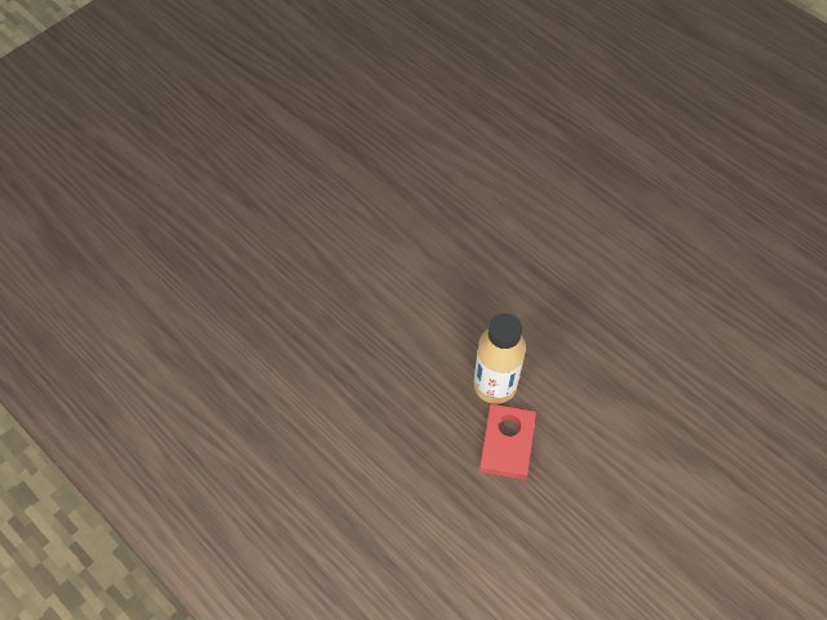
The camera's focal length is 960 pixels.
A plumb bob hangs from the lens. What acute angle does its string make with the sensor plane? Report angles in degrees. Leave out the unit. 61
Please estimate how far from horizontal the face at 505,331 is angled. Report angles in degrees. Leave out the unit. 0
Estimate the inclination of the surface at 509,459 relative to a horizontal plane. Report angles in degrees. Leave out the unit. 0
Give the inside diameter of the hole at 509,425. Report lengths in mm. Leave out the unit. 23
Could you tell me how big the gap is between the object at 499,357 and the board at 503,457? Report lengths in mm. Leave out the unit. 6
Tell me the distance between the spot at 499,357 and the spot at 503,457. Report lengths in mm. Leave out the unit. 106
